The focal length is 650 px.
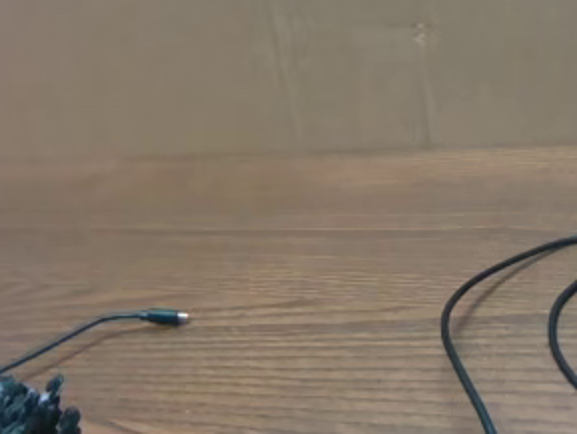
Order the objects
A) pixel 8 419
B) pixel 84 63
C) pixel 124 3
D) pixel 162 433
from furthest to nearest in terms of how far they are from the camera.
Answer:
pixel 84 63, pixel 124 3, pixel 162 433, pixel 8 419

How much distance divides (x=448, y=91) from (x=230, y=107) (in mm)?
241

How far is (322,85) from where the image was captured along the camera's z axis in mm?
658

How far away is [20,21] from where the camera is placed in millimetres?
777

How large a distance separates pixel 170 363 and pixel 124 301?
0.325 ft

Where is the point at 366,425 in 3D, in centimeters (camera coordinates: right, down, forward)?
(4.2, 10.8, 34.3)

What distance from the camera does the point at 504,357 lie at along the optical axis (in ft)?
1.19

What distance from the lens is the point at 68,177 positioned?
0.78m

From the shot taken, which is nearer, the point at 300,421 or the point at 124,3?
the point at 300,421

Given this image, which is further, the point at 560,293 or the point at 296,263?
the point at 296,263

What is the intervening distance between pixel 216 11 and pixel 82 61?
0.19 meters

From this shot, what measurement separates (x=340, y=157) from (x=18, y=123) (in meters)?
0.43

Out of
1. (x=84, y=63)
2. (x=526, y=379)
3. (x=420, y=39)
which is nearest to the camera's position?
(x=526, y=379)

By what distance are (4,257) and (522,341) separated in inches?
18.57

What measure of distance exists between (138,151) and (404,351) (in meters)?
0.50

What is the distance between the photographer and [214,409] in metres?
0.38

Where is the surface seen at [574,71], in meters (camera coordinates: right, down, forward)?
(0.256, -0.131, 0.549)

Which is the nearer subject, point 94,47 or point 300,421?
point 300,421

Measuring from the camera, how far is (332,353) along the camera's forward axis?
1.318 feet

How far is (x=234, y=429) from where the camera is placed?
0.37m

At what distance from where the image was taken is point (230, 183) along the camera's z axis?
2.200ft

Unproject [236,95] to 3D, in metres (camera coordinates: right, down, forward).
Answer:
(-0.054, -0.132, 0.705)

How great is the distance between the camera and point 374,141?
2.176ft
